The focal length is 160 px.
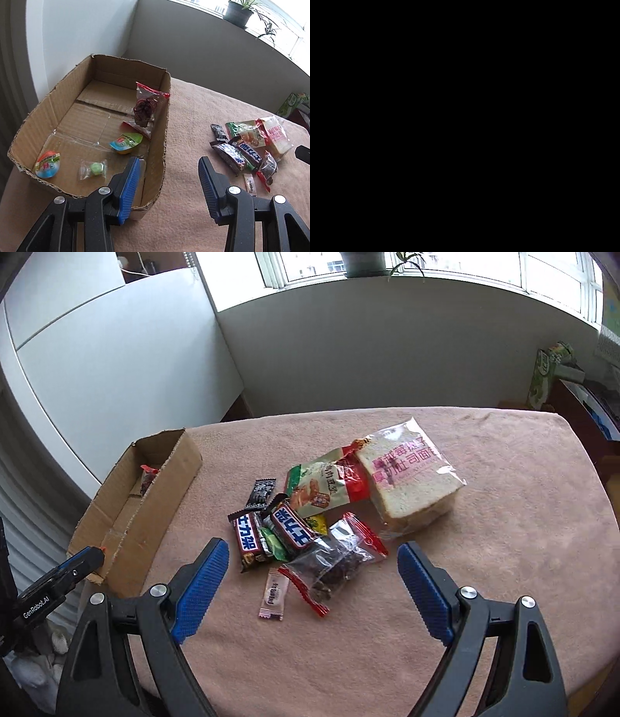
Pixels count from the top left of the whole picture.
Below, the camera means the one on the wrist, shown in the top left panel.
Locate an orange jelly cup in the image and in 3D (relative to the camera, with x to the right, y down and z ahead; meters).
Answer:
[48,164], at (-0.129, 0.047, 0.154)

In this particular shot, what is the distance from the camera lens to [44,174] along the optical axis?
0.147 metres

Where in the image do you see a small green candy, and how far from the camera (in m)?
(94, 168), 0.181 m

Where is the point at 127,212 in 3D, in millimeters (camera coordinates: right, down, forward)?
(-17, 49, 80)

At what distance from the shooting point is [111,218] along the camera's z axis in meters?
0.068

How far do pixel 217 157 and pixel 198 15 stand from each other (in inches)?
26.84

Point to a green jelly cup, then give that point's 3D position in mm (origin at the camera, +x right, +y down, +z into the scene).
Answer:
[126, 142], at (-38, 22, 208)

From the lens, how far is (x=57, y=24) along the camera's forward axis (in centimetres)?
18.6

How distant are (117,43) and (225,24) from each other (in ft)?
1.725

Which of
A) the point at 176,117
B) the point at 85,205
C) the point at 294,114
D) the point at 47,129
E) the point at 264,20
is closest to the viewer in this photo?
the point at 85,205

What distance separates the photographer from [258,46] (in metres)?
0.639

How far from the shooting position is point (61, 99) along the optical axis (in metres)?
0.216

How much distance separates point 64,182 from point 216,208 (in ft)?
0.583

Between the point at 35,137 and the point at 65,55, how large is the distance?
0.182 meters

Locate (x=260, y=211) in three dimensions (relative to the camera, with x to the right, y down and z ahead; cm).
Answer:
(5.3, 4.5, 5.9)

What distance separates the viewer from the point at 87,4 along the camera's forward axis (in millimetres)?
241

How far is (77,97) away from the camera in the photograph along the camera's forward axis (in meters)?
0.271

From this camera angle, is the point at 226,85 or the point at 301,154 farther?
the point at 226,85

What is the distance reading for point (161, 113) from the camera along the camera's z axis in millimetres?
238

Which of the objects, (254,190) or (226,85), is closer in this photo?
(254,190)

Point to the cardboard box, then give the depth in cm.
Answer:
(164, 128), 19.5 cm
